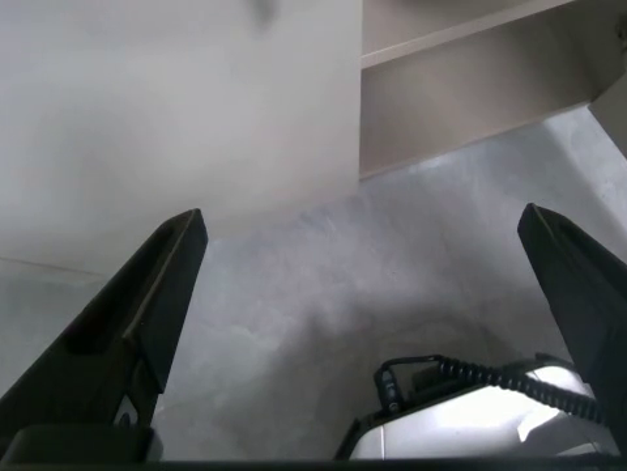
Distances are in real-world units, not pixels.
Operator: What's the as-the-crow-flies distance from the point at (389, 241) to the point at (426, 236)?
Robot: Looks like 6.5 centimeters.
Operator: What's the range from the camera to the point at (345, 298)?
Robot: 72.3 centimeters from the camera.
Operator: Which is the more faraway one, the point at (299, 84) or the point at (314, 304)?
Robot: The point at (314, 304) sits farther back.
